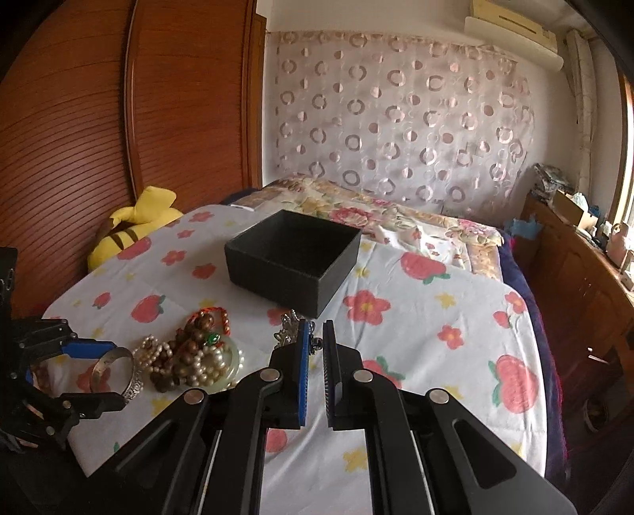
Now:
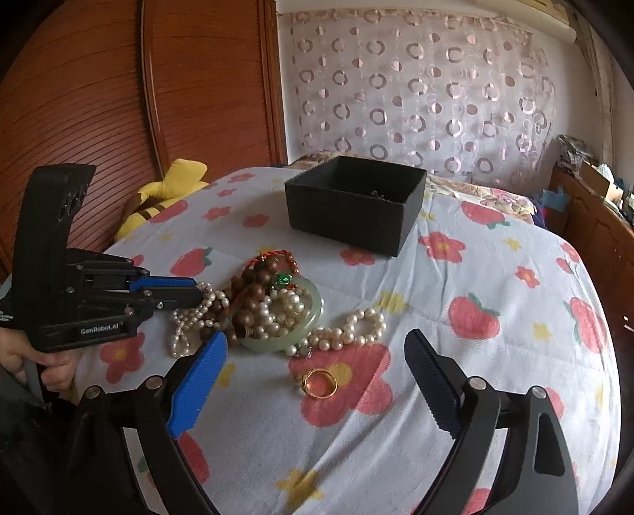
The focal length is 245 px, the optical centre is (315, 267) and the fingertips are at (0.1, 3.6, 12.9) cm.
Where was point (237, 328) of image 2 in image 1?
[174, 377]
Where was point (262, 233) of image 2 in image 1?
[207, 285]
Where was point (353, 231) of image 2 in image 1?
[278, 294]
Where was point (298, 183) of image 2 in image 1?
[235, 246]
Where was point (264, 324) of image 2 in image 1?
[196, 374]
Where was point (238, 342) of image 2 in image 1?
[176, 387]
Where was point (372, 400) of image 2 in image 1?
[270, 441]
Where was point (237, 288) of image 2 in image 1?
[179, 340]
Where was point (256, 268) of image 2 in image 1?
[195, 325]
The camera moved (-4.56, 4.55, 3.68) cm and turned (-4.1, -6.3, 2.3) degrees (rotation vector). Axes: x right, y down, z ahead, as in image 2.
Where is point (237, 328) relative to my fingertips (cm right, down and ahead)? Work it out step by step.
In image 1: (174, 377)
Lens distortion: too large to triangulate
Depth by eye: about 14.8 cm
Right of the camera: about -5.0 cm
Down from the camera: about 3.9 cm
From the fingertips = (right, down, depth) - fingertips = (-5.0, 3.9, 14.8) - (0.1, 3.6, 12.9) = (-5.1, 0.3, 1.9) cm
If I closed now, would that point be between the fingertips? no
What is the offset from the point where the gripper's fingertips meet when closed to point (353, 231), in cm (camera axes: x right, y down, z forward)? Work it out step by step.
In image 1: (278, 294)
Lens distortion: small
Corrected for the turn = (278, 294) rotated by (4.1, 6.3, -2.3) degrees = (306, 277)
Parallax in x = 306 - 353 = -47 px
Pixels from centre = 306 - 315 = -9 px
Depth = (focal length * move right - pixels from centre * move ahead) / parallax = (245 * (-4.56) - (-9) * 3.68) / (-47) = (-1117.2 - (-33.12)) / (-47) = -1084.08 / (-47) = 23.1 cm
Right of the camera = (x - centre x) * depth / focal length = (353 - 315) * 23.1 / 245 = 3.6 cm
Down from the camera = (y - centre y) * depth / focal length = (231 - 267) * 23.1 / 245 = -3.4 cm
From the fingertips = (right, down, depth) - fingertips = (3.6, -3.4, 23.1) - (0.1, 3.6, 12.9) = (3.5, -7.0, 10.2) cm
If I closed now, would that point be between the fingertips? no
